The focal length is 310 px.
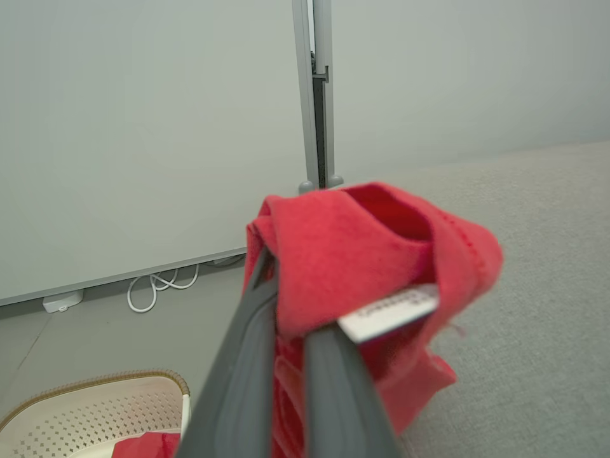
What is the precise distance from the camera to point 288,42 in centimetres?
62.1

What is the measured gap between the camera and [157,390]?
479 millimetres

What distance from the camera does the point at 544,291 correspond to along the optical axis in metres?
0.268

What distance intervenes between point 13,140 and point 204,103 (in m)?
0.389

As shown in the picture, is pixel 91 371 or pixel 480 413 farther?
pixel 91 371

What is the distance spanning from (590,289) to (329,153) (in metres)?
0.593

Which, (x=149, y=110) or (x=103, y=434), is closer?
(x=103, y=434)

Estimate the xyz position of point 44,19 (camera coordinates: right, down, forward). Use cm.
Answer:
(-45.8, -36.9, 49.7)

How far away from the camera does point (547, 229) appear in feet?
1.102

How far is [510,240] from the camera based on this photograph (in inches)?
12.94

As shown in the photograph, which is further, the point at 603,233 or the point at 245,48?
the point at 245,48

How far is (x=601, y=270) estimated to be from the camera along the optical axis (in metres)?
0.281

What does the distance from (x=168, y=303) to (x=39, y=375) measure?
0.309 meters

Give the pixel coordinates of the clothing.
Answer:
(358, 254)

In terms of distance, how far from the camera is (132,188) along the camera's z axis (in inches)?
27.16

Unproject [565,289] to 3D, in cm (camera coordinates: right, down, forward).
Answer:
(22.4, 5.2, 26.8)

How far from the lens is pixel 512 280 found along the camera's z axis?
28.4 centimetres

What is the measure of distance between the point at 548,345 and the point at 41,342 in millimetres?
985
